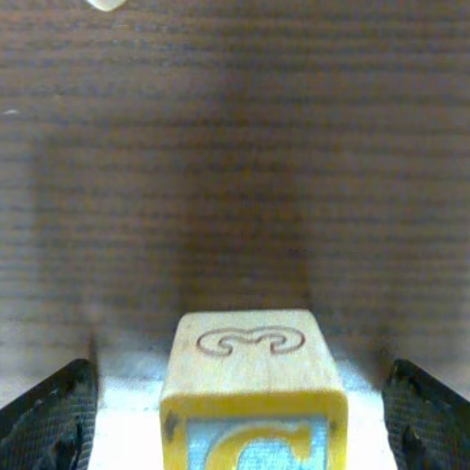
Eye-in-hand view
<question>how far is the cube away from the gripper tips
Report lengths in cm. No need to be exact.</question>
<answer>3cm</answer>
